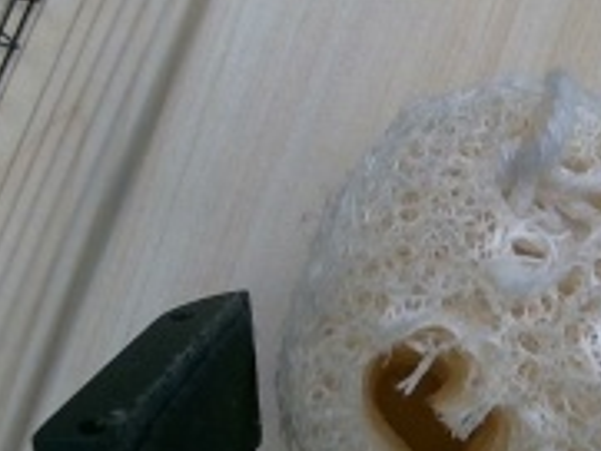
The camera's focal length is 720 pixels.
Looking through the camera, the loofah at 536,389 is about 7.7 cm away.
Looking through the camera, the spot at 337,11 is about 17.6 cm away.
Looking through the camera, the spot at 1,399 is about 17.2 cm away.
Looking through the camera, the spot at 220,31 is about 18.1 cm away.
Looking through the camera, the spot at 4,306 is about 17.6 cm away.
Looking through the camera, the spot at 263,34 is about 17.9 cm away.
